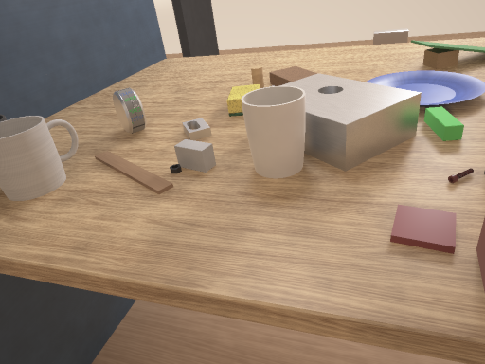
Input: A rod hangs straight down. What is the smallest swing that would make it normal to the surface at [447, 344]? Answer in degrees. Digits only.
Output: 90
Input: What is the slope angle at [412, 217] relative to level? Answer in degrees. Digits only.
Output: 0
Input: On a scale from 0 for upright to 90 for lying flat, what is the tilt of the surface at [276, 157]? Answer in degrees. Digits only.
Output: 5
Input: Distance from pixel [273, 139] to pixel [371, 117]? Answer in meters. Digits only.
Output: 0.137
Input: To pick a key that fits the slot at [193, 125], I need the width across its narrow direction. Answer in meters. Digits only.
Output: 0.020
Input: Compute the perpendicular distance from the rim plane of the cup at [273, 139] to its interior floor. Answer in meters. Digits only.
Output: 0.098
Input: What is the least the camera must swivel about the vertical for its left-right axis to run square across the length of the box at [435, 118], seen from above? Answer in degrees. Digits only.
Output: 9
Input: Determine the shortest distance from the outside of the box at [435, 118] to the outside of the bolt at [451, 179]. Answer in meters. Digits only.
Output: 0.093
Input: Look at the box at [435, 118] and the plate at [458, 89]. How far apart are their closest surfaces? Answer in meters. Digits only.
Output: 0.023
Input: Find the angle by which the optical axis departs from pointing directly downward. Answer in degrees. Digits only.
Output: 60
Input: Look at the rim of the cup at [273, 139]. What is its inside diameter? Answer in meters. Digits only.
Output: 0.078
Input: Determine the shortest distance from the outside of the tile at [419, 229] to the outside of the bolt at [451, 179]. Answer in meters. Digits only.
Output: 0.072
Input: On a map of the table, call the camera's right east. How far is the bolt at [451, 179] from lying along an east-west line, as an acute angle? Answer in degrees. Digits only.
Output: 27
